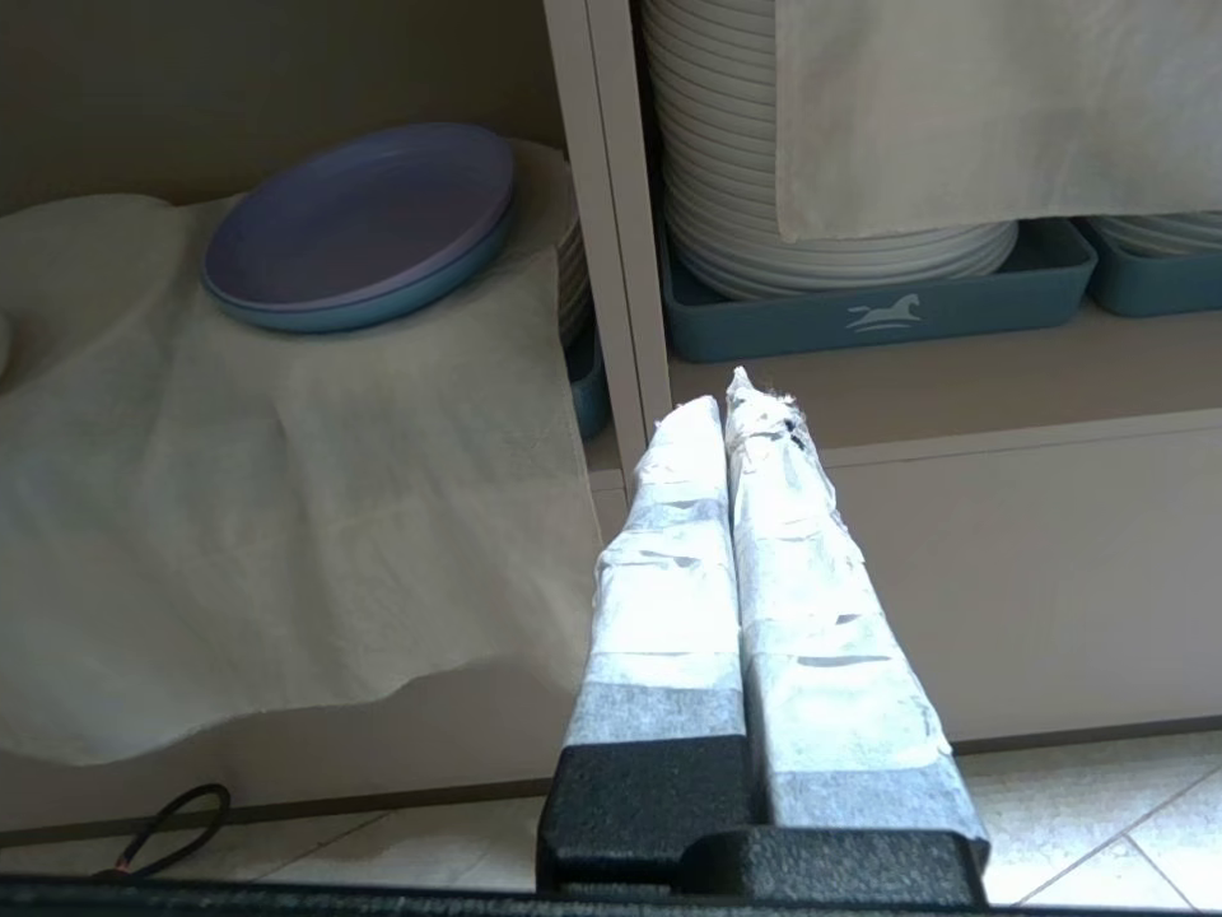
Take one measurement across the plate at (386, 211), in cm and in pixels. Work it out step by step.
Actual size ~ 18.9 cm
Opposite edges: (206, 286), (512, 159)
Size in pixels = sqrt((512 - 206)**2 + (286 - 159)**2) = 331 px
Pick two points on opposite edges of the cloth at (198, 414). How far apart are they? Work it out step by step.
Actual size ~ 34.5 cm
Opposite edges: (173, 207), (235, 716)
Size in pixels = sqrt((235 - 173)**2 + (716 - 207)**2) = 513 px
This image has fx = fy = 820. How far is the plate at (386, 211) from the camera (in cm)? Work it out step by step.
Distance from the camera = focal length * actual size / size in pixels = 820 * 18.9 / 331 = 46.8 cm
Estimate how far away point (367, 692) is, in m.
0.508
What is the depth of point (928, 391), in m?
0.467
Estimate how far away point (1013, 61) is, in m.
0.397
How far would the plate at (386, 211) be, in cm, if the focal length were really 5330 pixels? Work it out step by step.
Distance from the camera = focal length * actual size / size in pixels = 5330 * 18.9 / 331 = 304.3 cm
